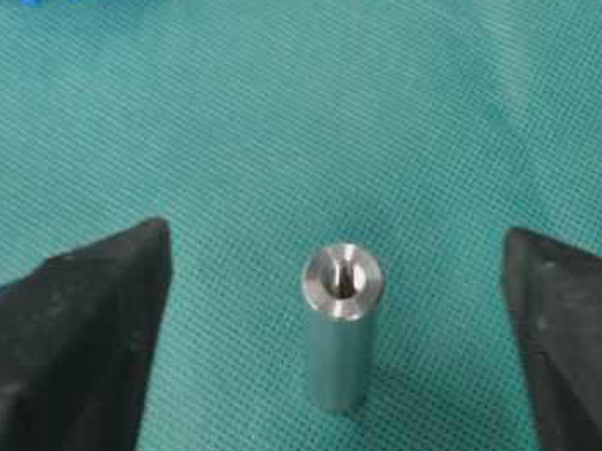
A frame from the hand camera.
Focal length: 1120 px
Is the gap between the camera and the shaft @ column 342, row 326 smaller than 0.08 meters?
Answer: No
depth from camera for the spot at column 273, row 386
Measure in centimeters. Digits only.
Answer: 20.0
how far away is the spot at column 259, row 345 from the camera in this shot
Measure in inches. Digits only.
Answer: 8.0
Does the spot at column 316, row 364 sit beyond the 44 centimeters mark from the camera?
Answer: No
